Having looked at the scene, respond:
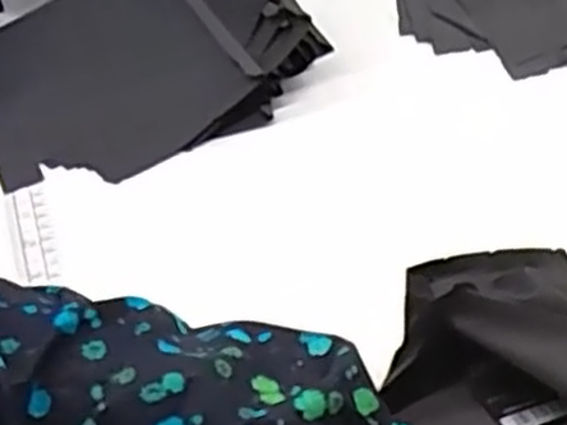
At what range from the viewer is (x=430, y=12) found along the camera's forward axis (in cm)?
58.3

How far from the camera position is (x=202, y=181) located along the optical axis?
53.4cm

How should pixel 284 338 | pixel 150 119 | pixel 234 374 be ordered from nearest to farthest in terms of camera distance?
pixel 234 374
pixel 284 338
pixel 150 119

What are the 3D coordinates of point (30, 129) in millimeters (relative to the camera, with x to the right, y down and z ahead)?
(-154, -51, 556)

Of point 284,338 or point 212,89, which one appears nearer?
point 284,338

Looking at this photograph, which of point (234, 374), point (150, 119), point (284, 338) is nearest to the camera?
point (234, 374)

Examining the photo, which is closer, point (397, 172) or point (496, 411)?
point (496, 411)

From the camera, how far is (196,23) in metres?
0.59

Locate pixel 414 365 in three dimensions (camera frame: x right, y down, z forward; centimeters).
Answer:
(5.5, 6.4, 36.8)

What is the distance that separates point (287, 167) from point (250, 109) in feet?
0.14

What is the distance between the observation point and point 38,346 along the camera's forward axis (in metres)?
0.32

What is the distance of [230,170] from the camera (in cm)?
53.7

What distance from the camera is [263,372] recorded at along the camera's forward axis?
330 mm

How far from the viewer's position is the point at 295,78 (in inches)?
21.80

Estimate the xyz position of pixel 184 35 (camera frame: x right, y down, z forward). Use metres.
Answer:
(-0.063, -0.115, 0.583)

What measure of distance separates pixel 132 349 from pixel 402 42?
0.33 metres

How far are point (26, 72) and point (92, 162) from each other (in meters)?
0.11

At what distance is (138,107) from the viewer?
548 mm

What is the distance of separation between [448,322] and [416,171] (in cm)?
20.2

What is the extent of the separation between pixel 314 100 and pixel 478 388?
235 mm

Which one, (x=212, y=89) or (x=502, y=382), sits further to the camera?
(x=212, y=89)

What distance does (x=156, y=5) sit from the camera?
0.61 m

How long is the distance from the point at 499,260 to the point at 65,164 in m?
0.26
